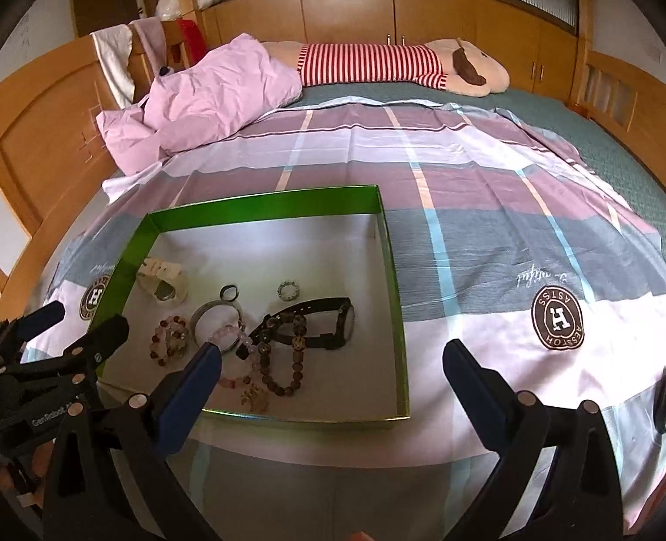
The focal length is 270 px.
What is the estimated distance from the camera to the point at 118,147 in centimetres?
41.7

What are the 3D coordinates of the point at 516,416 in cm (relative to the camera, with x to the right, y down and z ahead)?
(5.4, 4.4, 5.7)

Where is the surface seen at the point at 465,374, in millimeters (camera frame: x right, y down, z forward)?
(49, 38, 85)

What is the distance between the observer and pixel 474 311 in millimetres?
227

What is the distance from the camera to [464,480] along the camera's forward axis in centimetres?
13.7

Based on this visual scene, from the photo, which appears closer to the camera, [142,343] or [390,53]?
[142,343]

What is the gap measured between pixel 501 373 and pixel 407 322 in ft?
0.331

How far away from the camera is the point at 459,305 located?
23.3 cm

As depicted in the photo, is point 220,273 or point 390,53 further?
point 390,53

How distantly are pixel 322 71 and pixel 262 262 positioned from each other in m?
0.815

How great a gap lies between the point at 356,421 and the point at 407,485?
9.3 centimetres

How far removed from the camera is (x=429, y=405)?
7.15 inches

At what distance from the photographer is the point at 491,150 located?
39.6 cm

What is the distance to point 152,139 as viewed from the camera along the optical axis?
0.421 m

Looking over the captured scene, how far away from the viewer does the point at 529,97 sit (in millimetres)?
742

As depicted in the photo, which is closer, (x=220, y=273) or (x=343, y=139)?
(x=220, y=273)

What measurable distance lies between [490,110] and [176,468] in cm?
88.7

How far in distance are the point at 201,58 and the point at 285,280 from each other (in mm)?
1139

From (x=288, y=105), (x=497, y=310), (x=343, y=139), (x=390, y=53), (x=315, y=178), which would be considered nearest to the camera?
(x=497, y=310)

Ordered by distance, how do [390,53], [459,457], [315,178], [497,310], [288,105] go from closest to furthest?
[459,457] → [497,310] → [315,178] → [288,105] → [390,53]

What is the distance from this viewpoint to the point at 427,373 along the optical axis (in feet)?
0.650

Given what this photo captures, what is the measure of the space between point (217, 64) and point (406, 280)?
2.380ft

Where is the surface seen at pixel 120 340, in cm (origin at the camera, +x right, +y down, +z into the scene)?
(-12.8, 4.3, 12.0)
